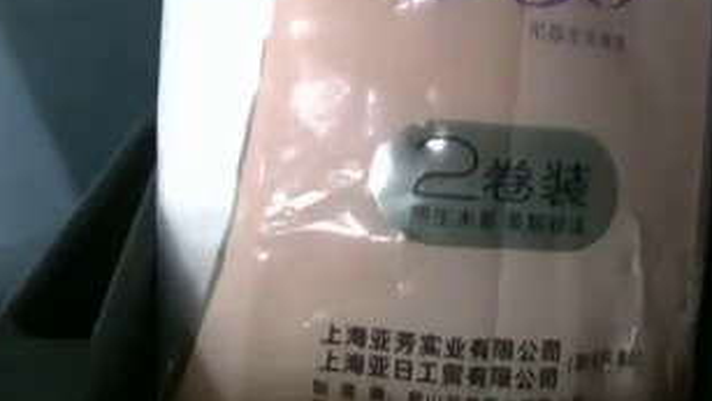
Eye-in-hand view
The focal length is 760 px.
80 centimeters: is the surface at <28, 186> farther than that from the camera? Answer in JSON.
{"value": false}
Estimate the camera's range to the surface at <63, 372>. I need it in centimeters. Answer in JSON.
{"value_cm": 8.0}
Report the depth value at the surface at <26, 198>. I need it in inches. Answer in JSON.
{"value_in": 16.3}
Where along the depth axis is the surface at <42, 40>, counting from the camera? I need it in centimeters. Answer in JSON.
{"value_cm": 50.4}
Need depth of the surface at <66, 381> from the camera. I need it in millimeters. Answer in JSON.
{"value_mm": 79}
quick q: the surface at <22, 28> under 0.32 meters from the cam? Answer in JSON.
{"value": false}
